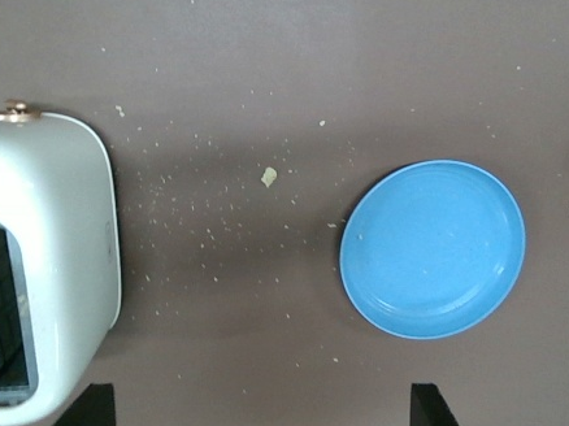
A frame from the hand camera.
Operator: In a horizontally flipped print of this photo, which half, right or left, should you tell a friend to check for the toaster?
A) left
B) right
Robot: B)
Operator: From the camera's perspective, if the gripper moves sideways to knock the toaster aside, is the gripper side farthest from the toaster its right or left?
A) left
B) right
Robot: B)
